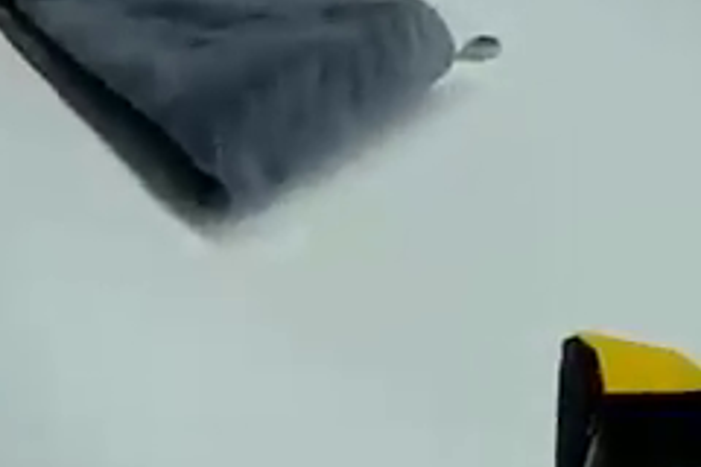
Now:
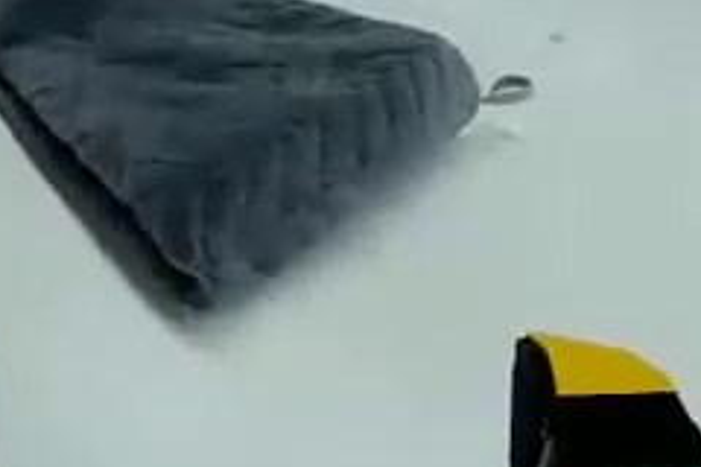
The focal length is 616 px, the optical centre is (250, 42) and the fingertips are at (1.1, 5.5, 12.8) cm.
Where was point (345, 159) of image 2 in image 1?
[342, 89]
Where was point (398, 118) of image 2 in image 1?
[385, 61]
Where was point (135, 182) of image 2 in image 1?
[161, 104]
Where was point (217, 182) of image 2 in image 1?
[235, 100]
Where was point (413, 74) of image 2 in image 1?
[397, 27]
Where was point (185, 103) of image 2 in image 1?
[200, 45]
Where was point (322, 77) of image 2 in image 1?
[319, 24]
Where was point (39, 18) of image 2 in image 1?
out of view
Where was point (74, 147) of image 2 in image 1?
[103, 77]
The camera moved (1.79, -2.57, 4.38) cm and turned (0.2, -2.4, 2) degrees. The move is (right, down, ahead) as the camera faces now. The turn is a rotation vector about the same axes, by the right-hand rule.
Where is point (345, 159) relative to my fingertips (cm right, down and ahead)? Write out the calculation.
Match in image 1: (342, 89)
Lens distortion: small
With the camera's turn undone = (342, 89) rotated by (-0.2, 2.4, -2) degrees = (370, 88)
Shift in y = 88 − 159 = -71 px
Pixels from centre = 88 − 42 = 46 px
Depth = (focal length × move down − pixels from centre × move ahead) / shift = (616 × (-2.57) − 46 × 4.38) / (-71) = (-1583.12 − 201.48) / (-71) = -1784.6 / (-71) = 25.1 cm
Right of the camera ≈ 4.0 cm
Down from the camera ≈ 4.9 cm
From the fingertips = (right, down, depth) − fingertips = (4.0, 4.9, 25.1) − (1.1, 5.5, 12.8) = (2.9, -0.6, 12.3) cm
Is that point where the fingertips would close? no
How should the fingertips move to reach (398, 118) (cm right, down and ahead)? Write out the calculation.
Match in image 1: (385, 61)
Lens distortion: small
With the camera's turn undone = (385, 61) rotated by (-0.2, 2.4, -2) degrees = (413, 58)
Shift in y = 58 − 118 = -60 px
Pixels from centre = 58 − 42 = 16 px
Depth = (focal length × move down − pixels from centre × move ahead) / shift = (616 × (-2.57) − 16 × 4.38) / (-60) = (-1583.12 − 70.08) / (-60) = -1653.2 / (-60) = 27.6 cm
Right of the camera ≈ 6.8 cm
Down from the camera ≈ 3.5 cm
From the fingertips = (right, down, depth) − fingertips = (6.8, 3.5, 27.6) − (1.1, 5.5, 12.8) = (5.7, -2.0, 14.8) cm
Is that point where the fingertips would close? no
